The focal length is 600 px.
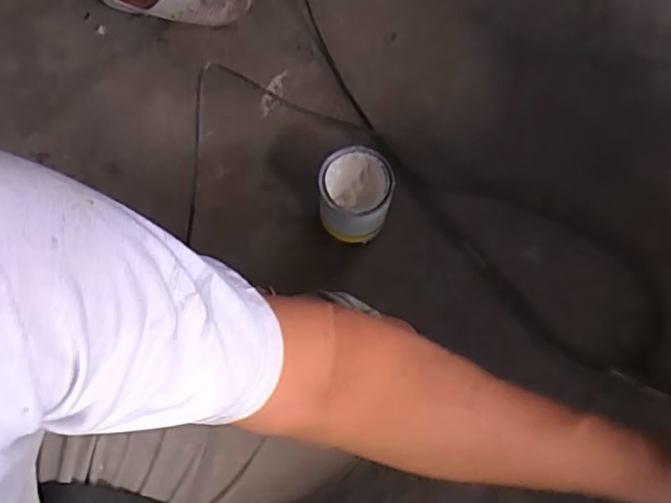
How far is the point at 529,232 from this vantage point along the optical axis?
0.88 meters

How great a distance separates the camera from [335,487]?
775mm

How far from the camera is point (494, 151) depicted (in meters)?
0.92

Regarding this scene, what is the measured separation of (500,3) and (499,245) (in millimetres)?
441

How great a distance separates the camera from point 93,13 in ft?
3.23

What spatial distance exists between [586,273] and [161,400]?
73.6 centimetres

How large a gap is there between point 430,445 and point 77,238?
0.885 feet

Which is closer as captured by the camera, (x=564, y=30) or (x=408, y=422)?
(x=408, y=422)

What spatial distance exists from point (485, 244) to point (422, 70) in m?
0.30

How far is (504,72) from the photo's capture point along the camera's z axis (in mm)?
967

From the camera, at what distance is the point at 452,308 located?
33.68 inches

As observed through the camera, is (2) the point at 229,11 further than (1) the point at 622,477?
Yes

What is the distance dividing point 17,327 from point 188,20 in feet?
2.83

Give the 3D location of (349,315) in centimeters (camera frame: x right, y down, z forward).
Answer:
(1.0, 4.1, 39.9)

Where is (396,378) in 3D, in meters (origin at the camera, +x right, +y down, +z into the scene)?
(0.040, 0.080, 0.389)

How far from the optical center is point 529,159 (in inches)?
36.16

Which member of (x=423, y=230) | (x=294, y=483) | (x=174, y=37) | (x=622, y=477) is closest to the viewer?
(x=622, y=477)

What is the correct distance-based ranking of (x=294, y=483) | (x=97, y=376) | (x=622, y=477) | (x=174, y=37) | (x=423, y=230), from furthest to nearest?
(x=174, y=37) > (x=423, y=230) > (x=294, y=483) > (x=622, y=477) > (x=97, y=376)

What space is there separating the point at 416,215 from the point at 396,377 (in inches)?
19.92

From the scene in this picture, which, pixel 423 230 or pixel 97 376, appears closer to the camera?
pixel 97 376

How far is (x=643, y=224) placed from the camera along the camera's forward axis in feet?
2.94

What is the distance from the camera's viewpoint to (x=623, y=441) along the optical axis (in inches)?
15.18

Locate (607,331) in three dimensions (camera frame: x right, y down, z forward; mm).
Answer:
(379, 110, 832)
